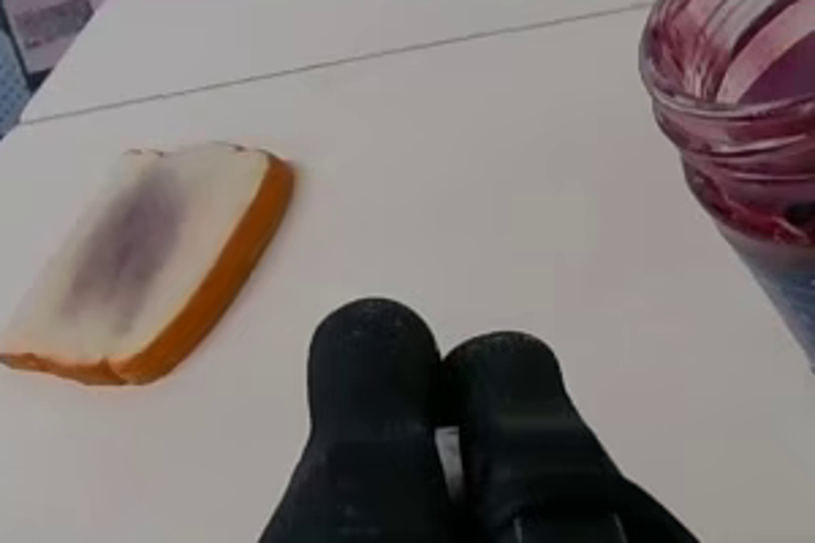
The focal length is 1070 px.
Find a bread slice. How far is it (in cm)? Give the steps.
Pixel: (153, 267)
Edge pixels: (74, 378), (233, 148)
Size in pixels = √((233 − 74)² + (378 − 148)²) = 280 px
Physical size ≈ 10.6 cm
Depth = focal length × physical size / size in pixels = 1070 × 10.6 / 280 = 40.5 cm
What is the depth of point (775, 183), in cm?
14.1
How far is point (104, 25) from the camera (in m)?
0.689
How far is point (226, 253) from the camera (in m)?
0.367
